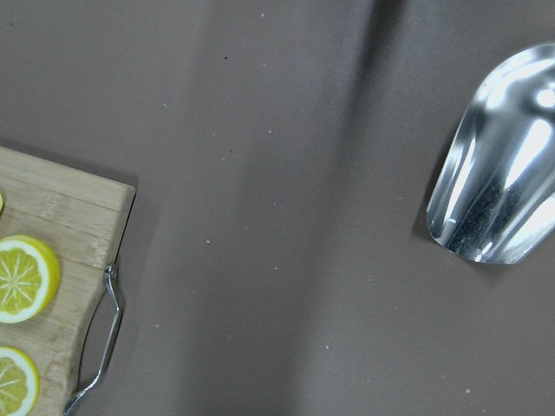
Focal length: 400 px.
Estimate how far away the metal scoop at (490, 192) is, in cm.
26.8
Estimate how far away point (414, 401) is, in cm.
29.1
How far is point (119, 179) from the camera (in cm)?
31.7
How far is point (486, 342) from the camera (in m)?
0.29
